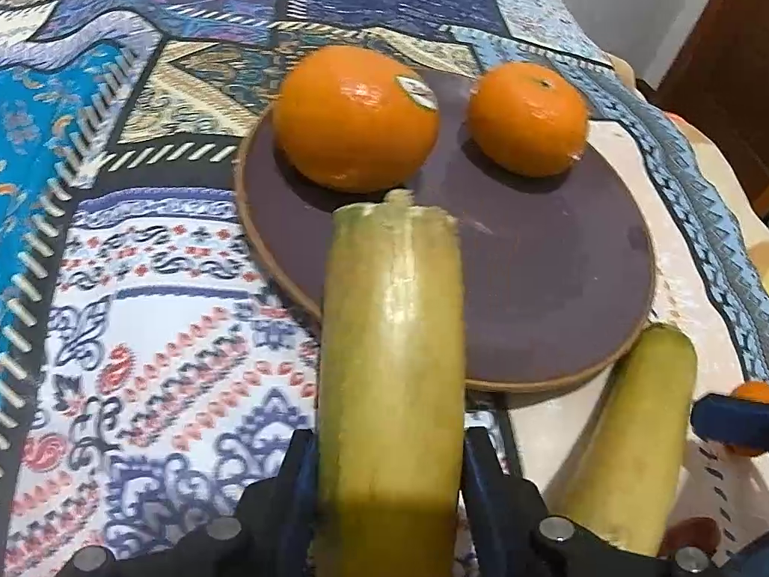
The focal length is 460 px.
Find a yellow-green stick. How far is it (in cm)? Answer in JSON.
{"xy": [392, 367], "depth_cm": 10.2}
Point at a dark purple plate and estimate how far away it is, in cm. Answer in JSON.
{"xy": [541, 277], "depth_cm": 19.1}
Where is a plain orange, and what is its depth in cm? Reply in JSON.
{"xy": [530, 120], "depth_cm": 19.1}
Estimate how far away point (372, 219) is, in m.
0.113
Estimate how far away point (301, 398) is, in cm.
14.2
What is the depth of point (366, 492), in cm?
9.6
